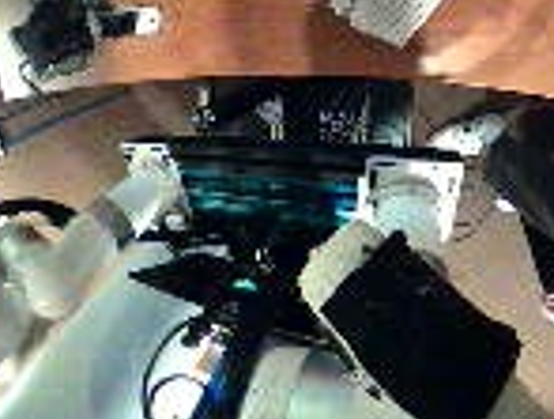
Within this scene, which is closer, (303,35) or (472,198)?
(303,35)

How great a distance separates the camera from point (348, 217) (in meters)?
0.43

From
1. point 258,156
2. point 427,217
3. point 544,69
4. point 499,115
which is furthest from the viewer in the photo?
point 499,115

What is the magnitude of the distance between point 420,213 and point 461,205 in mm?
957

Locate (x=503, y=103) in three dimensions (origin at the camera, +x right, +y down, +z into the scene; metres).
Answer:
(0.792, -0.348, 0.764)

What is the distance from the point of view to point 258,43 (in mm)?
279

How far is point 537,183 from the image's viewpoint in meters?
0.51

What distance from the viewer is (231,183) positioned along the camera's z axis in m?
0.48

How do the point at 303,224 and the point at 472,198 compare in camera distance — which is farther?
the point at 472,198

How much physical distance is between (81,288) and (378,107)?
737 millimetres

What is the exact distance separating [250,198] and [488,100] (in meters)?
0.90

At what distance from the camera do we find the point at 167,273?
52.3 cm

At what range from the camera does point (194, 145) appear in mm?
470

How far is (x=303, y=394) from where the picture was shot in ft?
0.65

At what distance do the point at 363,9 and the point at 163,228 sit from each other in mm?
536

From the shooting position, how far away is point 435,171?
33.4 centimetres

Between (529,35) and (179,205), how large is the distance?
0.60 metres

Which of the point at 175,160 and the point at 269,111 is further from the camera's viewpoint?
the point at 269,111

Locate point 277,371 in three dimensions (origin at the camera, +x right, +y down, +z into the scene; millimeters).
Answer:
(-1, 133, 218)

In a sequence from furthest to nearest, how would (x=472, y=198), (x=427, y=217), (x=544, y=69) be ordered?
(x=472, y=198), (x=427, y=217), (x=544, y=69)

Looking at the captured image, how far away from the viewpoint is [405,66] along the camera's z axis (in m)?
0.24

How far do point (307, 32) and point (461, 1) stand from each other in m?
0.16

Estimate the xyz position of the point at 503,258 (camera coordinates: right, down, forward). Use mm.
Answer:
(1083, 272, 1129)
